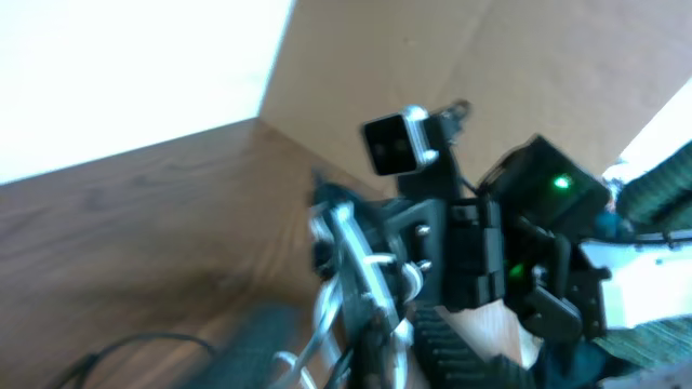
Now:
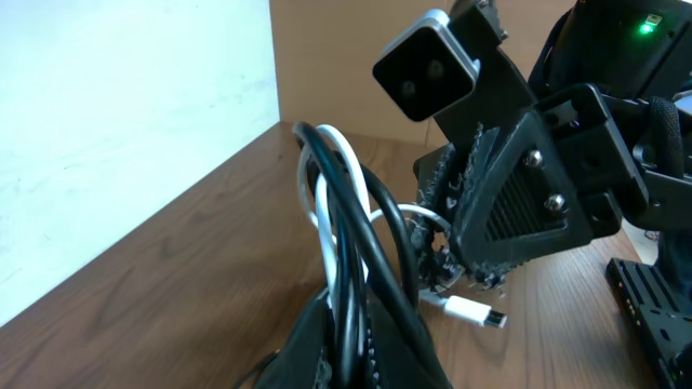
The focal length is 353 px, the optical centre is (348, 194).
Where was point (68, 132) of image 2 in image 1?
[42, 47]
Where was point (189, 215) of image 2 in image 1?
[132, 175]
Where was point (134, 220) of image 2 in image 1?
[71, 159]
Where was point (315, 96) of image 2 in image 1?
[299, 109]
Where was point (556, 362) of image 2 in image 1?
out of view
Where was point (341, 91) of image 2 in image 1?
[324, 114]
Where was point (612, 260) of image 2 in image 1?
[500, 354]
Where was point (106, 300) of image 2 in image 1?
[5, 232]
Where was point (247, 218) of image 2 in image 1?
[190, 200]
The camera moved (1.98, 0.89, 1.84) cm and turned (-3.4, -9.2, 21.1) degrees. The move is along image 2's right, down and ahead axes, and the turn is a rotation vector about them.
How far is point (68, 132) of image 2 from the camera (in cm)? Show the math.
Match in image 1: (42, 47)
Lens distortion: small
Without the rotation = (42, 47) rotated by (3.4, 9.2, -21.1) degrees = (94, 141)
Shift in x = 94 - 68 = 26 px
Pixels from centre = 94 - 348 = -254 px
Depth = (focal length * move right - pixels from centre * move ahead) / shift = (353 * 1.98 - (-254) * 1.84) / 26 = (698.94 - (-467.36)) / 26 = 1166.3 / 26 = 44.9 cm
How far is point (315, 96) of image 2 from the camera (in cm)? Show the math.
Match in image 1: (299, 109)
Lens distortion: small
Without the rotation = (299, 109) rotated by (3.4, 9.2, -21.1) degrees = (323, 102)
Shift in x = 323 - 315 = 8 px, too small to triangulate
Depth: about 92.1 cm
